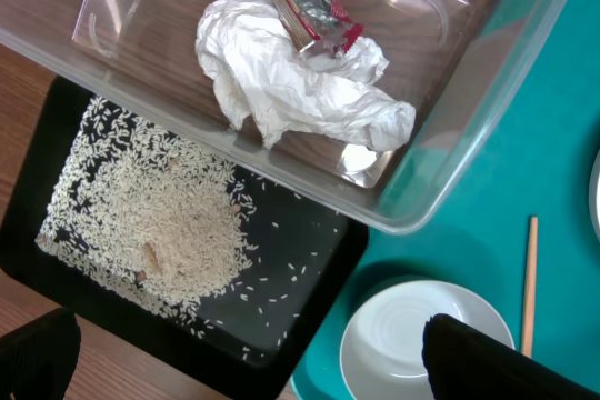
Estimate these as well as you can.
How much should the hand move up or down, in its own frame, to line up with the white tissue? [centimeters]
up: 3.0 cm
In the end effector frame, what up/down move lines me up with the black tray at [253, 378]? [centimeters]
down: 21.4 cm
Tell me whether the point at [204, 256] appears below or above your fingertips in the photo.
above
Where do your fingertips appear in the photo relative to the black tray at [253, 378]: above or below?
above
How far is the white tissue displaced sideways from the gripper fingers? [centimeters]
right: 3.9 cm
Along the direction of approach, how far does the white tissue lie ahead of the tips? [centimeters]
approx. 17.7 cm
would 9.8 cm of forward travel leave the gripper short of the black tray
yep
